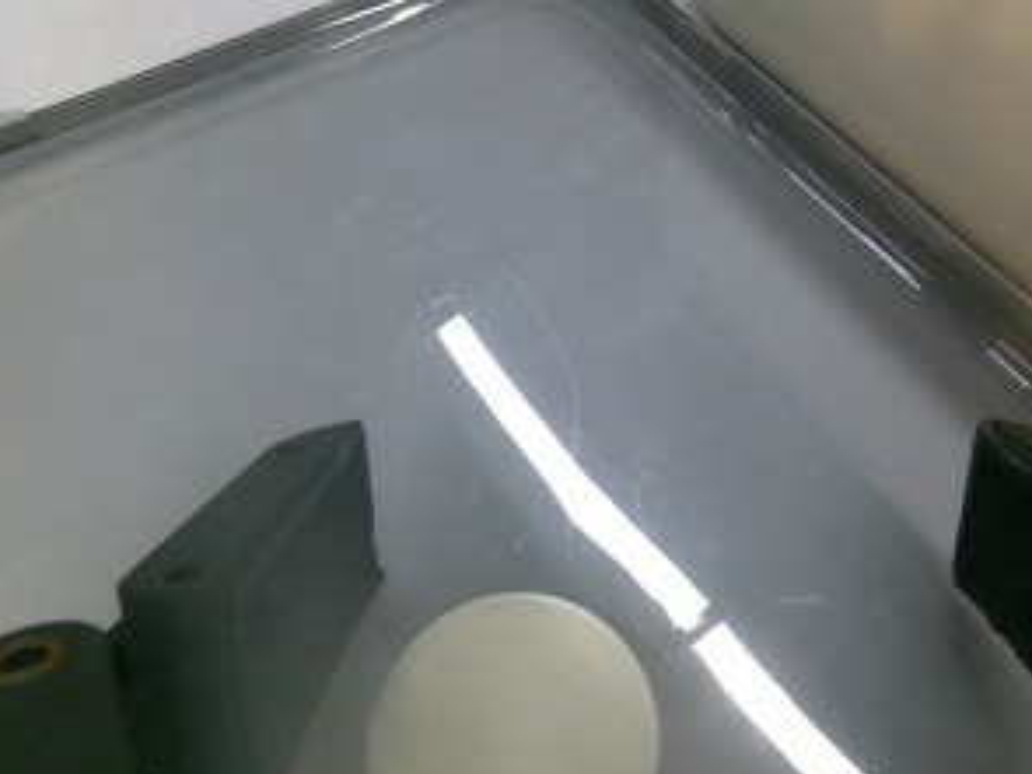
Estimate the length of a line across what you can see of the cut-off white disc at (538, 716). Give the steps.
True size ≈ 3.6 cm
Edge pixels: (372, 716), (655, 716)
Size in pixels = 655 − 372 = 283 px
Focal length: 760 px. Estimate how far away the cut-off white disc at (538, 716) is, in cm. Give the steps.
Depth = focal length × true size ÷ size in pixels = 760 × 3.6 ÷ 283 = 9.7 cm
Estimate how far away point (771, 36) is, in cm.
14.8
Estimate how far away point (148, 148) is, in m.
0.149
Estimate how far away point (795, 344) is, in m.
0.126
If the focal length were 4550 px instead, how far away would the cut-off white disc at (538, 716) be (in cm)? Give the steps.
Depth = focal length × true size ÷ size in pixels = 4550 × 3.6 ÷ 283 = 57.9 cm
